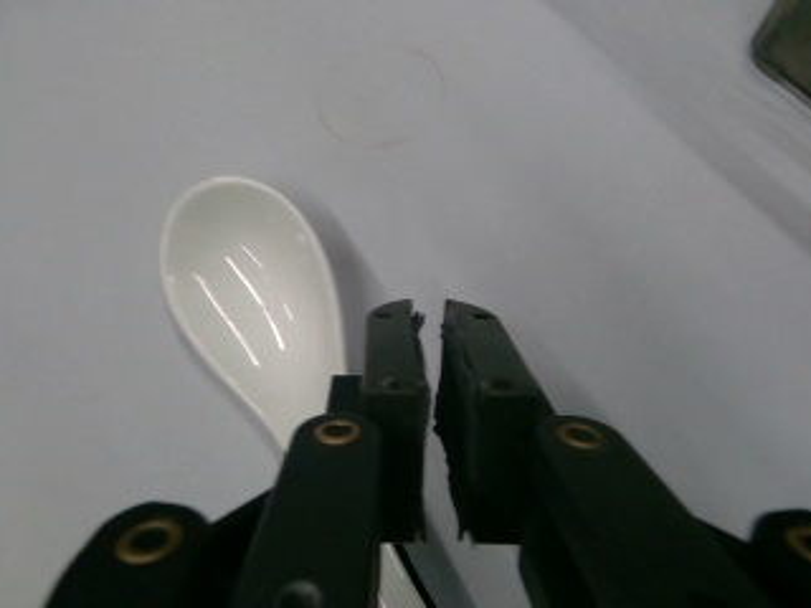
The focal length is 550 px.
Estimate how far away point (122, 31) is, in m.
0.20
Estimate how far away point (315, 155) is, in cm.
16.2
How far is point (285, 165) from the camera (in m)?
0.16
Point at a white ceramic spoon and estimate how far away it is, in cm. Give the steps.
Position in the image: (244, 262)
Opposite edges: (198, 348), (321, 250)
Size in the image = √((321 − 198)² + (348 − 250)²) = 157 px
Physical size ≈ 3.7 cm
Depth = focal length × physical size ÷ size in the image = 550 × 3.7 ÷ 157 = 13.0 cm
